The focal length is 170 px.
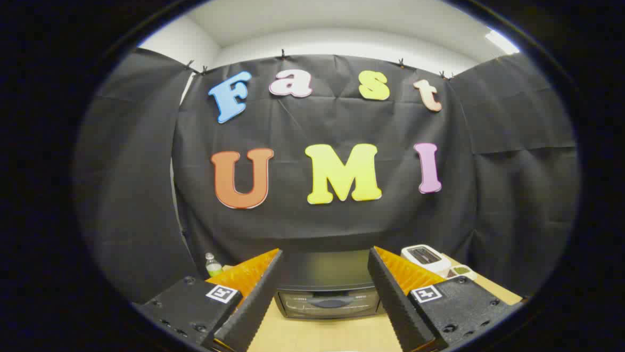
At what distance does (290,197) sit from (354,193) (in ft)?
0.933

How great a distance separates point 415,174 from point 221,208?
3.170 ft

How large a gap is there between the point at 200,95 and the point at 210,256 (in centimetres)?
103.2

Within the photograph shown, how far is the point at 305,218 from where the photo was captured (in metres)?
0.738

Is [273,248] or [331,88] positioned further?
[331,88]

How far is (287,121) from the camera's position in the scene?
2.737ft

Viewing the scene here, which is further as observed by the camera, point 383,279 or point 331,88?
point 331,88

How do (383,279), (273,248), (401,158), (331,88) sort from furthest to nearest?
(331,88) → (401,158) → (273,248) → (383,279)

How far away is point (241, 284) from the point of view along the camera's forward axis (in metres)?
0.081

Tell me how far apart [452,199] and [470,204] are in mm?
189

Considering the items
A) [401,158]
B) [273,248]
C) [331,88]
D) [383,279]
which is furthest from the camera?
[331,88]

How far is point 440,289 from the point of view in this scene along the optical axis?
1.98 inches

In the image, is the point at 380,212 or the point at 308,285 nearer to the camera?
the point at 308,285

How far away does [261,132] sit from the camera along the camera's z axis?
32.17 inches

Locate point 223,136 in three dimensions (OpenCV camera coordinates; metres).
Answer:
(-0.462, -0.240, 0.804)

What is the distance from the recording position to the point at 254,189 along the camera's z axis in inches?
29.81

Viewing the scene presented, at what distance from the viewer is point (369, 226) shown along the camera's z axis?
72.0cm

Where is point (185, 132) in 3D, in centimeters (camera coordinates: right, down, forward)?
(-70.7, -29.0, 74.5)

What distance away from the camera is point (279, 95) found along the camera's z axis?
2.808 ft

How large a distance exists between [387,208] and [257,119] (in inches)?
32.06

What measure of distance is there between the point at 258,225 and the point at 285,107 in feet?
2.232

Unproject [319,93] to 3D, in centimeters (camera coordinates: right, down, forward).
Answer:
(2.7, -52.4, 86.4)

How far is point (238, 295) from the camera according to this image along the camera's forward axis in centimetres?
6.3
